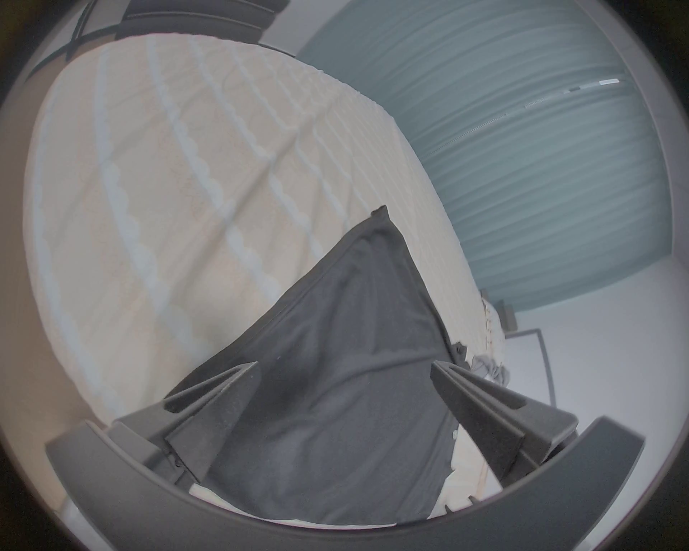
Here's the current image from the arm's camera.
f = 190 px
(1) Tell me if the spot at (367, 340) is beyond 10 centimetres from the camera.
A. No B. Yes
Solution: B. Yes
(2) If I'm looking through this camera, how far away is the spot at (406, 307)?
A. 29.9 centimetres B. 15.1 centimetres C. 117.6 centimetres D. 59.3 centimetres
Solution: A. 29.9 centimetres
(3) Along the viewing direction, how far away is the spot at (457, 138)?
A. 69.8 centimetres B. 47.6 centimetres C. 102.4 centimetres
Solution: C. 102.4 centimetres
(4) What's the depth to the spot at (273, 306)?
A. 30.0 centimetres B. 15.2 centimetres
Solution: B. 15.2 centimetres
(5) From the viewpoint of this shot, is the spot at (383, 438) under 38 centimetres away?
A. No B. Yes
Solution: B. Yes
